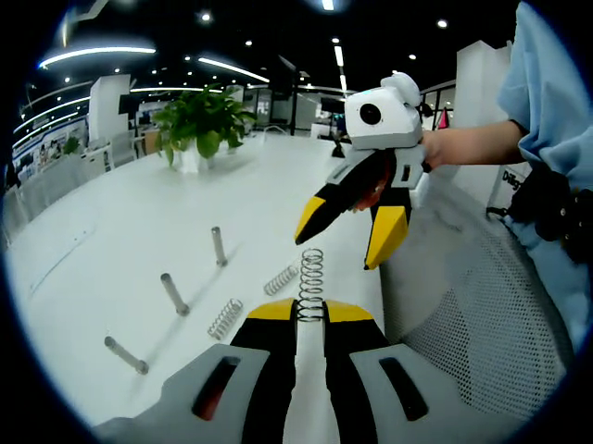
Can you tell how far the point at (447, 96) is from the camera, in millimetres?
about 2554 mm

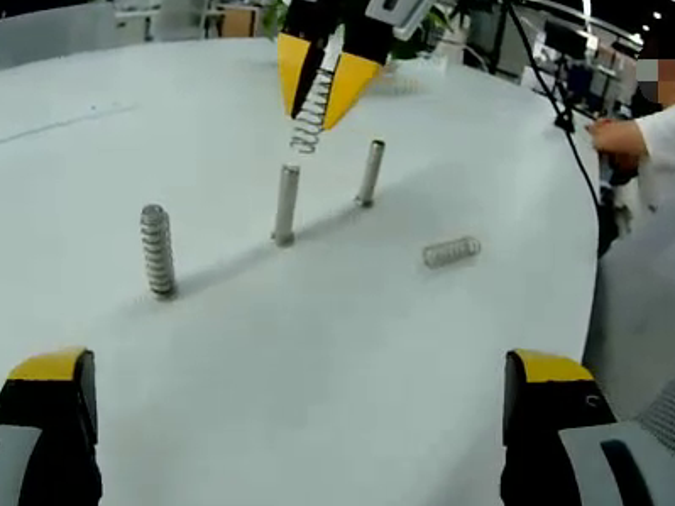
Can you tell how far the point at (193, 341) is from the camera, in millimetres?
about 175 mm

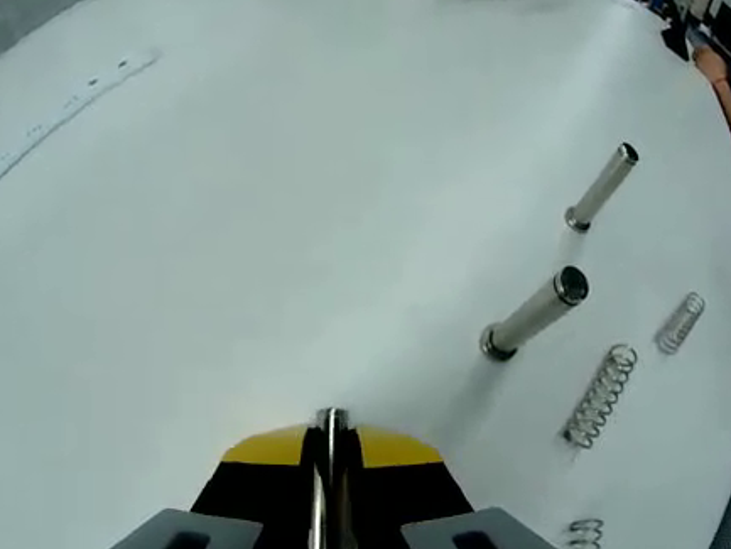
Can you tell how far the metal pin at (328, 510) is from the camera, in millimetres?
about 102 mm

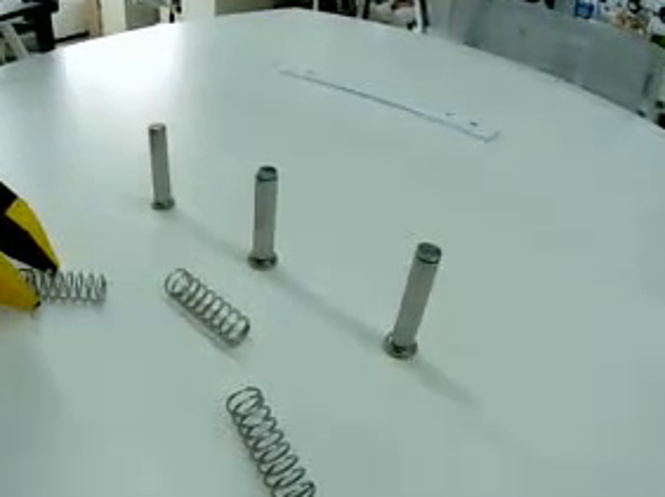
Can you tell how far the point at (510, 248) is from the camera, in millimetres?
about 340 mm

